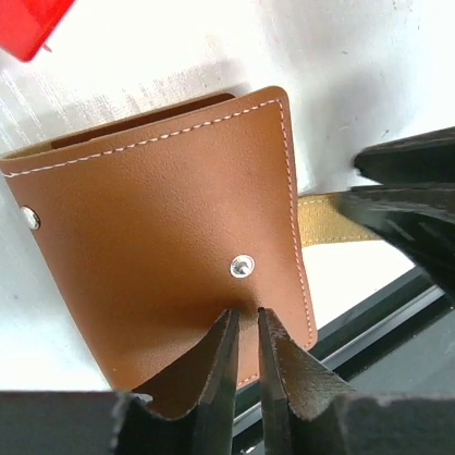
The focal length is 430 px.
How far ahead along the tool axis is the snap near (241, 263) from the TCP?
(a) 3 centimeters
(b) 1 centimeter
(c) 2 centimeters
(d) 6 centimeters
b
